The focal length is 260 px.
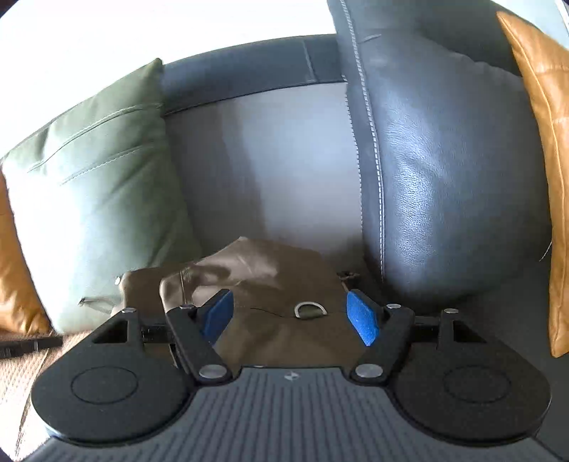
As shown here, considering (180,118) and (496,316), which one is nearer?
(496,316)

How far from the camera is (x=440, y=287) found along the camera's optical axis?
0.301 meters

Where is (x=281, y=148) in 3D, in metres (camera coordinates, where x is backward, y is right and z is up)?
(-0.436, -0.012, 0.150)

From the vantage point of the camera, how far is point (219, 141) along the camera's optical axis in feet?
1.372

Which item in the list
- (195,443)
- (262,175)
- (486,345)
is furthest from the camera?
(262,175)

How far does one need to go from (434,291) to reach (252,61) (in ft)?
1.544

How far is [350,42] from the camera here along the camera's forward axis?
0.298m

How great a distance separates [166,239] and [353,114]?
340 mm

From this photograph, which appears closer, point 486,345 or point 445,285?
point 486,345

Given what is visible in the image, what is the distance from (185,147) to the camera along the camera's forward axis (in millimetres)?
410

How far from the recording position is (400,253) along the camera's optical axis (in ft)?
1.064

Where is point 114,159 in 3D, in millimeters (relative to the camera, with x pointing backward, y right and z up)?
(-307, -253, 111)

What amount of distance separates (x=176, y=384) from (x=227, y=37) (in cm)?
54.2

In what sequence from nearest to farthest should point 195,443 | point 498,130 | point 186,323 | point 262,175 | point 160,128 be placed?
point 195,443
point 186,323
point 498,130
point 160,128
point 262,175

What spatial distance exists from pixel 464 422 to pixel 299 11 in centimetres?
58.7

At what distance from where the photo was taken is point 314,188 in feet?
1.506

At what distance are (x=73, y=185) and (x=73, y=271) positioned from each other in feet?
0.497

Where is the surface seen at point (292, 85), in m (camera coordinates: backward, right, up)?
(-0.407, 0.006, 0.263)

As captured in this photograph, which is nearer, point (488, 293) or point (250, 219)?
point (488, 293)

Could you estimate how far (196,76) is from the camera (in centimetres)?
38.4

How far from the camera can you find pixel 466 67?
23.6 cm

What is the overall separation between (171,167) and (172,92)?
158 millimetres

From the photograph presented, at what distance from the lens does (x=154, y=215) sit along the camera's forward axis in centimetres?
34.6
